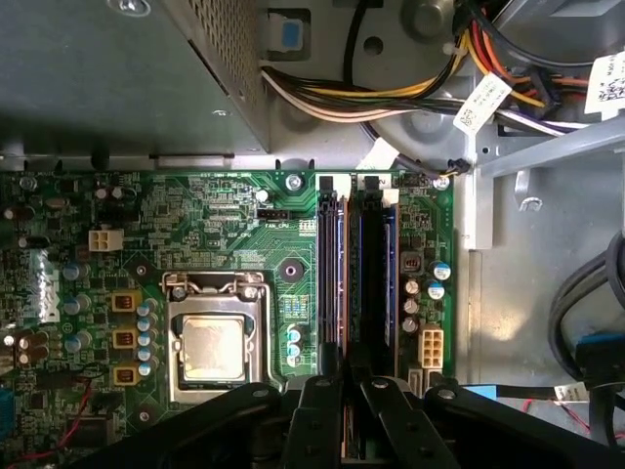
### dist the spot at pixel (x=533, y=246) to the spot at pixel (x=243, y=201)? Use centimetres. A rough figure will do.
16

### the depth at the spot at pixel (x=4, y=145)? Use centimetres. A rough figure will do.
17

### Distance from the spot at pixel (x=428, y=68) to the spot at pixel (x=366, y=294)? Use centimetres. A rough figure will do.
12

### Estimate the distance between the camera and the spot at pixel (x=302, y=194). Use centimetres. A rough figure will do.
19

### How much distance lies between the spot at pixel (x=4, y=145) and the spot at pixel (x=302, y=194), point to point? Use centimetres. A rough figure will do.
14

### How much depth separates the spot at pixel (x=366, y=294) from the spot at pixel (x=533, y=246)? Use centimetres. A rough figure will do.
3

